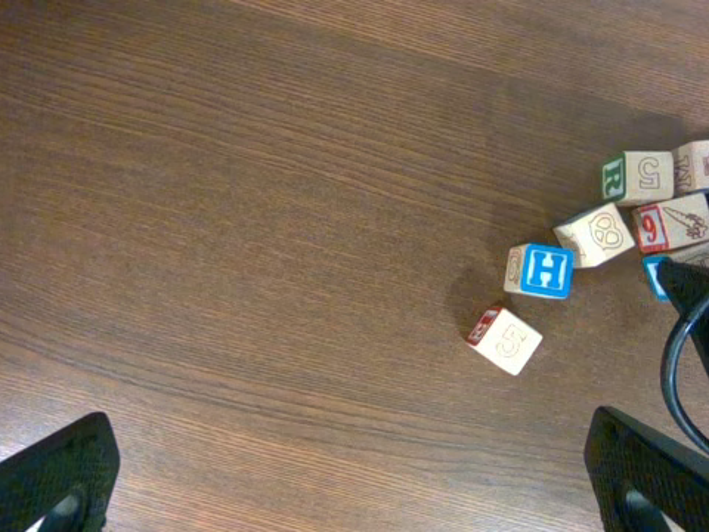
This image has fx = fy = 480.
Scanning this photo from top to bottom, which do you reach first, the plain block at [596, 235] or the bottom block at [504, 339]?
=> the plain block
Moving the bottom block at [504, 339] which way, left or right, would make it more off-centre in the picture?
=> right
